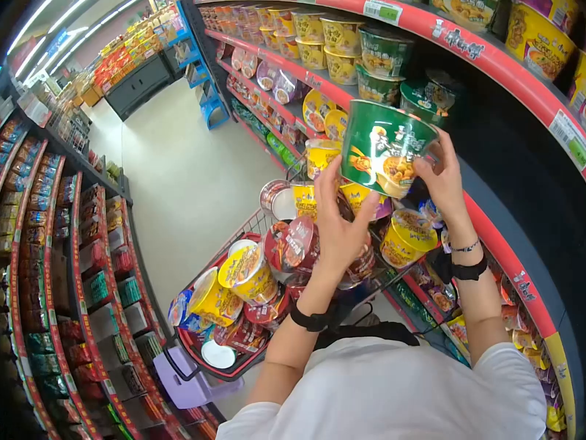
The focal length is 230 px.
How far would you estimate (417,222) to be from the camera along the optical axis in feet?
1.644

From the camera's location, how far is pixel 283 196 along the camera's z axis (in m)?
0.692

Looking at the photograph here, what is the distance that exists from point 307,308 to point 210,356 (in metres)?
0.443

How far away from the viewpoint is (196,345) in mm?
605

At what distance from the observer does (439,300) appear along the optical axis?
74.1 cm

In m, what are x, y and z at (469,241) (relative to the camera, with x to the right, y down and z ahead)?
(0.252, 0.032, 0.249)

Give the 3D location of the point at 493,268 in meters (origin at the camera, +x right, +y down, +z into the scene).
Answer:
(0.510, 0.126, 0.395)

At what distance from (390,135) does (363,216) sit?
0.106 m

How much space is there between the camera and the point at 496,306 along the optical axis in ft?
0.786

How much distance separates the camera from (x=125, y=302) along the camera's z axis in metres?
1.131

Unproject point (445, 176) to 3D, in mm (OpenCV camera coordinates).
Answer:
(207, -61, 253)

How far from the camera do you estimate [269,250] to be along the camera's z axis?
21.29 inches

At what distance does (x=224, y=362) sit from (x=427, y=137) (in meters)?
0.714

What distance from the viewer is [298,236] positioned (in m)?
0.492

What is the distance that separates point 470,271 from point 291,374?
1.088ft

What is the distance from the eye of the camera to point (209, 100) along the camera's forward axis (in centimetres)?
165.8
